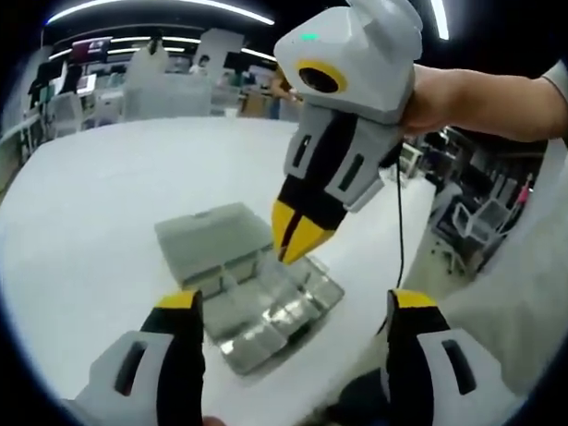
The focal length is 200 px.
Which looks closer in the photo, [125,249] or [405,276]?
[125,249]

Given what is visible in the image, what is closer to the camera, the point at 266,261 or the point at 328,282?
the point at 328,282

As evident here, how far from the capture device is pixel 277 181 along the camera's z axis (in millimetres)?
525

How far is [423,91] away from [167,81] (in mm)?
1203

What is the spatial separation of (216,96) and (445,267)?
3.802 metres

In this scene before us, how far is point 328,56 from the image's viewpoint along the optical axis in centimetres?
6.4

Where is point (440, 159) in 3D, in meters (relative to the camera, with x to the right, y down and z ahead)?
(2.878, -0.979, 2.682)

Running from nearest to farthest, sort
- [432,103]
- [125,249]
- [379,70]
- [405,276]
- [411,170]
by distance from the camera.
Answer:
1. [379,70]
2. [432,103]
3. [125,249]
4. [405,276]
5. [411,170]

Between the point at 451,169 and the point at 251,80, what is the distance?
4399 millimetres

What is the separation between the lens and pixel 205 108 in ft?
3.408

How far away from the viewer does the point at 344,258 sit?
0.349m

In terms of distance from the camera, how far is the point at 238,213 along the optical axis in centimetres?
34.2

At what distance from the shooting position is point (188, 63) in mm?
3062

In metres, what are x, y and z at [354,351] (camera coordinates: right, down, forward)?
(0.091, 0.185, 0.201)

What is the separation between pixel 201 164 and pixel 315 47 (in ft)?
1.652

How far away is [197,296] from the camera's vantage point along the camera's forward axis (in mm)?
101

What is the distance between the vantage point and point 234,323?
0.669 ft

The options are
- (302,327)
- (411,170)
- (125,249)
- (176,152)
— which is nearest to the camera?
(302,327)

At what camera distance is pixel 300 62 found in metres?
0.076

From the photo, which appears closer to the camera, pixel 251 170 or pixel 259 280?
pixel 259 280

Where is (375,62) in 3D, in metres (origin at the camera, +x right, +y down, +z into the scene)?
(0.039, -0.066, 0.060)

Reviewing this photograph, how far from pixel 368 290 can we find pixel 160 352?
0.324 metres

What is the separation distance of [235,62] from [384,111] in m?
4.448
